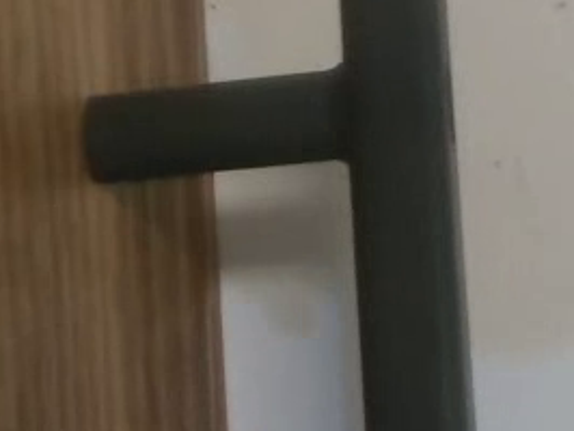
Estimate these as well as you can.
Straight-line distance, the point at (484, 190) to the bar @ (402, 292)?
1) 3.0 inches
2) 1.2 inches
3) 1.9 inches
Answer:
1
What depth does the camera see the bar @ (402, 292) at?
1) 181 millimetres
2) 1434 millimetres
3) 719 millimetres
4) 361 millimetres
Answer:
1
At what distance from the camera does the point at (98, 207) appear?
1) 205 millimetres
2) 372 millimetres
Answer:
1
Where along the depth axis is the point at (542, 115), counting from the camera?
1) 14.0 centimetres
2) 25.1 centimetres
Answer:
2
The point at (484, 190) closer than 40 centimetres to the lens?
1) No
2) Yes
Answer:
2
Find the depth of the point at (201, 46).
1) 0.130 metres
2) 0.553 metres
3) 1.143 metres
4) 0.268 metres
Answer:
4
